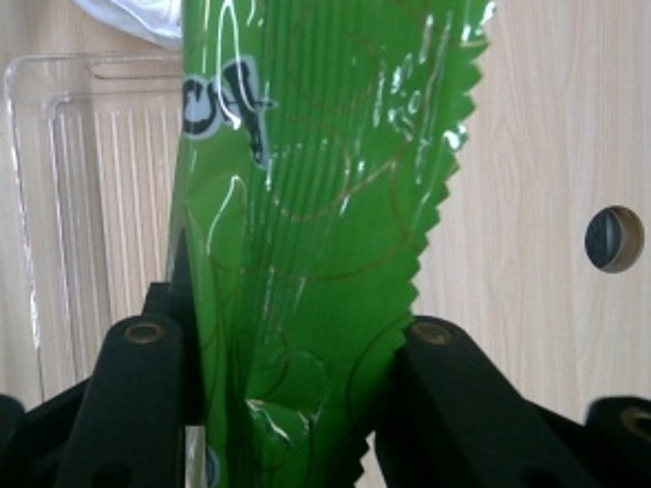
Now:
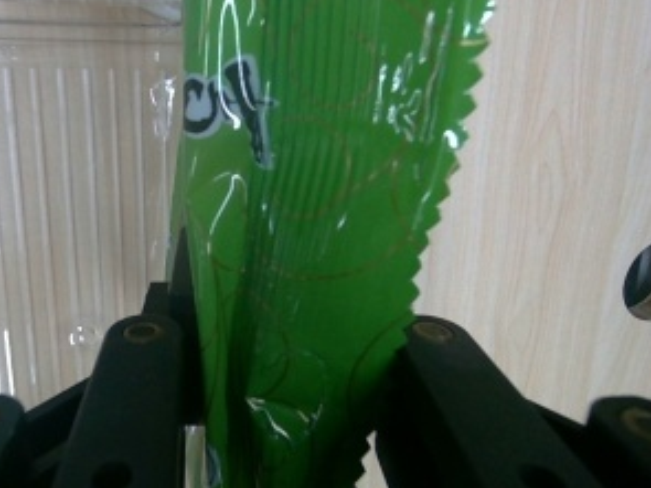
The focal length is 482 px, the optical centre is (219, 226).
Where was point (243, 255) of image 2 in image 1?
moved
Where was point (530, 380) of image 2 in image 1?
[524, 325]
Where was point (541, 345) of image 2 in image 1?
[528, 295]
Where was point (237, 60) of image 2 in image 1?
moved
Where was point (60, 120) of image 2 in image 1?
[163, 142]
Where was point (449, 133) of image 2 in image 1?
on the gripper
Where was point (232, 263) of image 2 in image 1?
moved
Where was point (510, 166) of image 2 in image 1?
[477, 157]
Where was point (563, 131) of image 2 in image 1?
[512, 130]
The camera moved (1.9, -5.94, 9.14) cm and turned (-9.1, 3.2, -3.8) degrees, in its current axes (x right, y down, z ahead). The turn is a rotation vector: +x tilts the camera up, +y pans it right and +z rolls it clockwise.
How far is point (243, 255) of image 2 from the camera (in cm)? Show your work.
Match in image 1: it moved, so can't triangulate
Depth by eye ≈ 6.5 cm
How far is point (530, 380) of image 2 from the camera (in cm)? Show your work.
Match in image 1: (524, 325)
Lens distortion: small
With the camera's turn undone = (524, 325) rotated by (9.1, -3.2, 3.8) degrees = (477, 263)
Parallax in y = 263 − 380 = -117 px
Pixels from centre = 263 − 226 = 37 px
Depth = (focal length × move down − pixels from centre × move ahead) / parallax = (482 × (-5.94) − 37 × 9.14) / (-117) = (-2863.08 − 338.18) / (-117) = -3201.26 / (-117) = 27.4 cm
